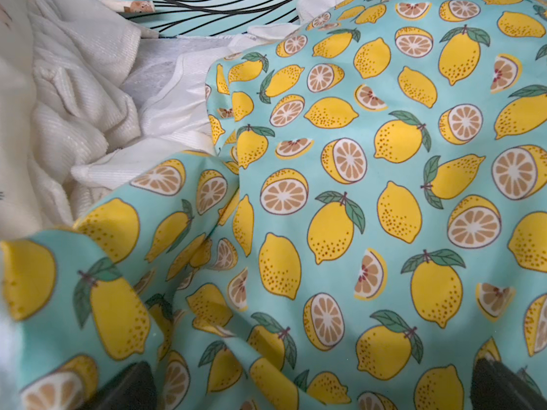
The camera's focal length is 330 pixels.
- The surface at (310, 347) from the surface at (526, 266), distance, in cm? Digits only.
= 8.9
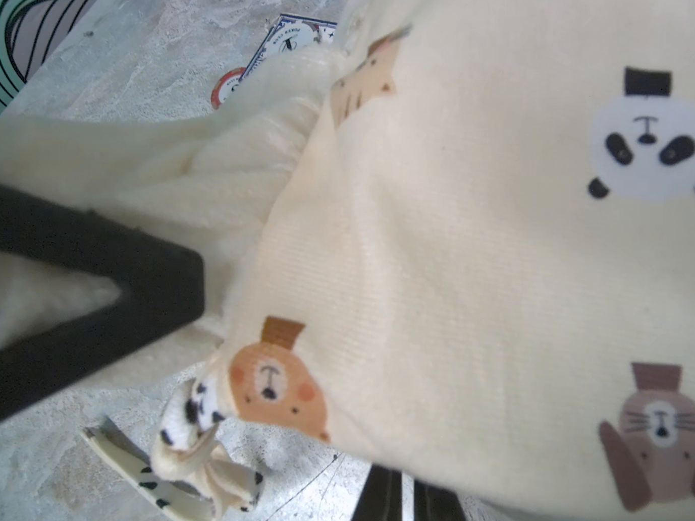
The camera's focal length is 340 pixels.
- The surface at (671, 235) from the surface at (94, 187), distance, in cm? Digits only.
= 12.3
